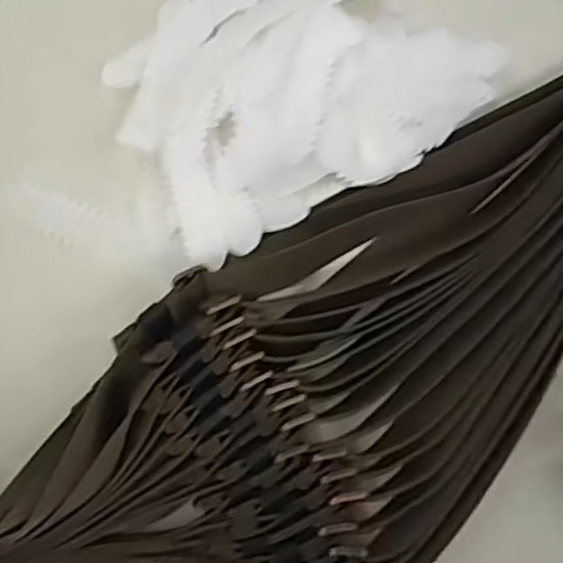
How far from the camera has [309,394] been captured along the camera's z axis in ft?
1.690

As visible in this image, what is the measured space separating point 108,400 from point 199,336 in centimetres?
7.7

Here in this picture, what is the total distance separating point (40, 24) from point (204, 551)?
47.5 centimetres

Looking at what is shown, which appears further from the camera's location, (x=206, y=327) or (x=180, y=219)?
(x=180, y=219)

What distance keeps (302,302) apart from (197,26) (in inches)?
10.81

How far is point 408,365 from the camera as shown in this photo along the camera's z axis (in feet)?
1.828

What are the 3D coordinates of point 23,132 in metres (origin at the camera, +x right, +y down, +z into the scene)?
(-0.227, -0.132, 0.559)

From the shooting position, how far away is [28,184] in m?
0.545

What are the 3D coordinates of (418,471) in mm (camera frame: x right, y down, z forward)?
(95, 134, 523)

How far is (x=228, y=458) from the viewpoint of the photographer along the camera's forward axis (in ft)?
1.588

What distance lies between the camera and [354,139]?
599 millimetres

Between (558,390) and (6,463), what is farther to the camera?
(558,390)

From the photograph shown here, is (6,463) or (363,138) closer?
(6,463)

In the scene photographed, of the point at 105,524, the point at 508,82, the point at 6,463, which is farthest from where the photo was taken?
the point at 508,82

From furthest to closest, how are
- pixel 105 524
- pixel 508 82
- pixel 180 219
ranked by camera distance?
pixel 508 82 > pixel 180 219 > pixel 105 524

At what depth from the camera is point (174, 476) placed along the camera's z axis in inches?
18.31

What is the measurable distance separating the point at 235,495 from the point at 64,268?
0.724 ft

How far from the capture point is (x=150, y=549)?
0.449 m

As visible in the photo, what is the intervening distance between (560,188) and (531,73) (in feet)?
0.429

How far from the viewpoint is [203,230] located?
1.793 ft

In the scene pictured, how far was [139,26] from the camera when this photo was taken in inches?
23.71

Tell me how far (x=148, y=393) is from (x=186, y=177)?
192mm

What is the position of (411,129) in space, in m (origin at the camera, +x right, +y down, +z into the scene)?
(0.113, -0.138, 0.612)
